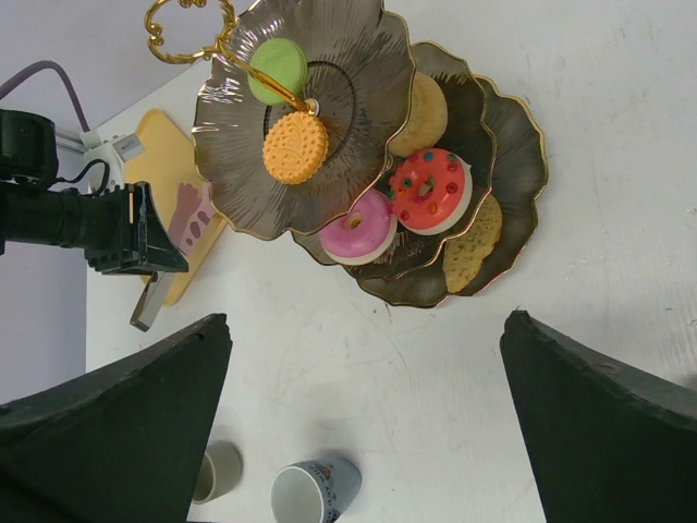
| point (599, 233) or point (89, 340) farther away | point (89, 340) |
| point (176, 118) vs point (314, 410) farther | point (176, 118) |
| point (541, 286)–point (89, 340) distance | 772 mm |
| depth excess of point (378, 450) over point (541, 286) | 67 mm |
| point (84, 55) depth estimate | 742 mm |
